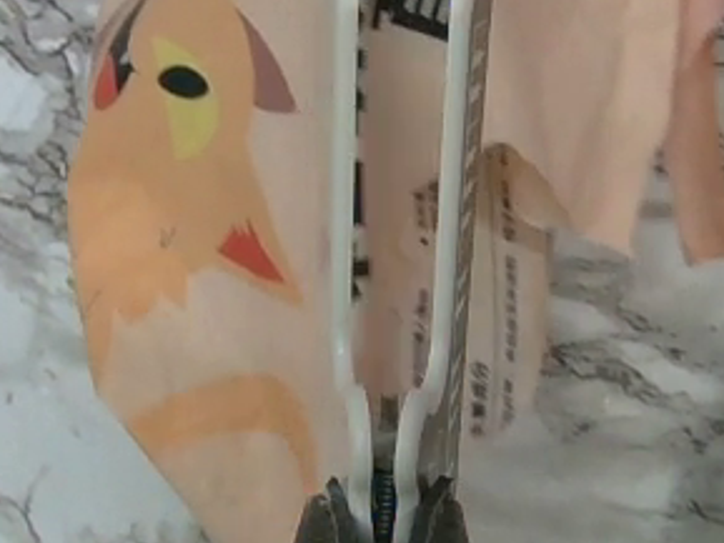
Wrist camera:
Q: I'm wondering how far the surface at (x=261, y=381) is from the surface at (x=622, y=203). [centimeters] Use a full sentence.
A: The straight-line distance between the surface at (x=622, y=203) and the surface at (x=261, y=381) is 8.9 centimeters.
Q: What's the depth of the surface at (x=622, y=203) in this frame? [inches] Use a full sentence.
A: Looking through the camera, the surface at (x=622, y=203) is about 8.6 inches away.
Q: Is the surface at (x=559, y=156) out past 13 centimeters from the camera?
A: yes
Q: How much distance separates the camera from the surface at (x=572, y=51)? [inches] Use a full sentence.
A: The surface at (x=572, y=51) is at a depth of 8.4 inches.
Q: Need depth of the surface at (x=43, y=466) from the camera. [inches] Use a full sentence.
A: Seen from the camera, the surface at (x=43, y=466) lies at a depth of 13.6 inches.
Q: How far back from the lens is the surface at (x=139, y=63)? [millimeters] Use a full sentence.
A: The distance between the lens and the surface at (x=139, y=63) is 235 millimeters.
